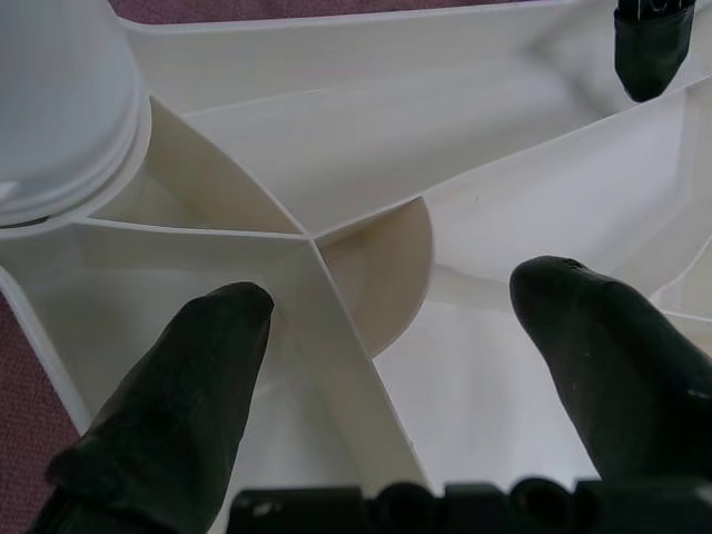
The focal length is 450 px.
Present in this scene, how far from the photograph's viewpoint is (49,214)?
8.9cm

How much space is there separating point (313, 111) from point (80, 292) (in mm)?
99

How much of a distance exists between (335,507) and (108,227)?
7.7cm

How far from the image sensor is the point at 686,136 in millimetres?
283

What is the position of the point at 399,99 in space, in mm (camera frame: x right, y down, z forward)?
(18, -68, 189)

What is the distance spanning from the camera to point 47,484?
0.112 metres

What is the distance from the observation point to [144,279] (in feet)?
0.362

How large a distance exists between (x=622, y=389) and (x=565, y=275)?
0.029m

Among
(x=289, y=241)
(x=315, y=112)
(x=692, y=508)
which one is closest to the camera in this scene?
(x=692, y=508)

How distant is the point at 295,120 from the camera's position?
0.521ft

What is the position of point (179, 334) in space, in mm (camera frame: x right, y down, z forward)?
(-28, 12, 72)

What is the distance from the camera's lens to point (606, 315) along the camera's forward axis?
0.074m

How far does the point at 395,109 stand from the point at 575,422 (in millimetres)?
141

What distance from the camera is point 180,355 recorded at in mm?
68

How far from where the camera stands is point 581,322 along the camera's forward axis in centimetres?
8.0

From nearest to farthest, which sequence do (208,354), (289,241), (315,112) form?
(208,354), (289,241), (315,112)

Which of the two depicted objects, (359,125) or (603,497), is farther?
(359,125)

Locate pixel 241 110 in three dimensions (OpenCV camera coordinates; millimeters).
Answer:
(-38, -50, 148)

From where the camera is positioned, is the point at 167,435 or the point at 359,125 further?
the point at 359,125

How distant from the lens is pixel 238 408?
0.270 ft

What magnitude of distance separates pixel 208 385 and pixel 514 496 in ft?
0.149
